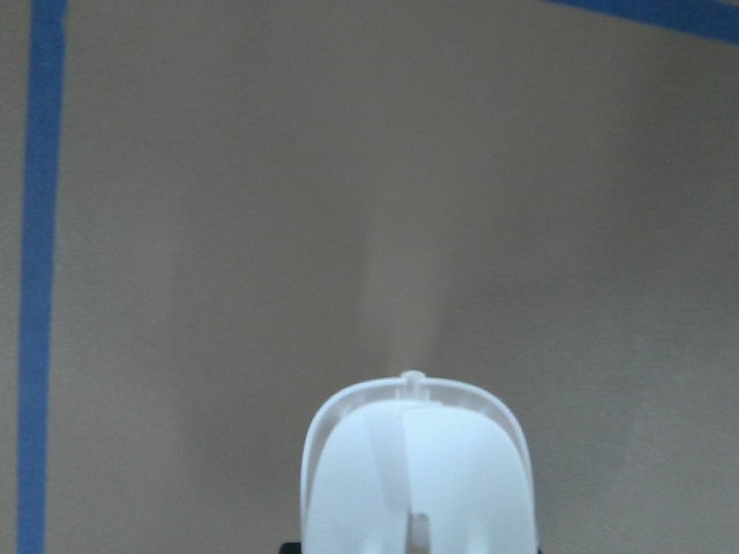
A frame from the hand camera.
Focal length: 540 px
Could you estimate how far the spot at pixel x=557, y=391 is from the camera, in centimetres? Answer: Somewhere near 18.7 centimetres.
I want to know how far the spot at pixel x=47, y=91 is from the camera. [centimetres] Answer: Approximately 16.0 centimetres.
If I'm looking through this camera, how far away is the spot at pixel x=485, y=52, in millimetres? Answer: It's about 162 millimetres away.
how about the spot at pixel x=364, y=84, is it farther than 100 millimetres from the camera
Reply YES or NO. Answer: YES
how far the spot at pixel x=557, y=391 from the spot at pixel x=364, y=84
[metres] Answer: Just about 0.121 metres.
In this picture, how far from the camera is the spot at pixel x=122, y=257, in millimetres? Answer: It's roughly 172 millimetres from the lens.
